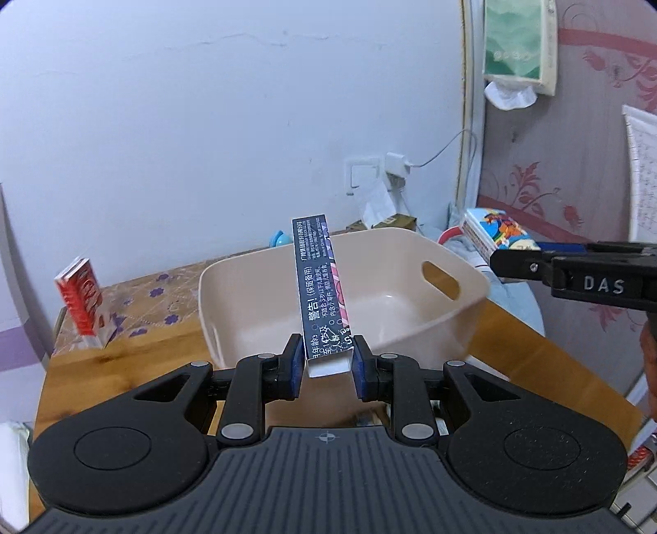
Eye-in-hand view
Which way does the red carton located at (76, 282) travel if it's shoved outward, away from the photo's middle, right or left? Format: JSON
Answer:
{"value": "left"}
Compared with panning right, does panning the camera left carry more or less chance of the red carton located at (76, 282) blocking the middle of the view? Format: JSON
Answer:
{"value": "more"}
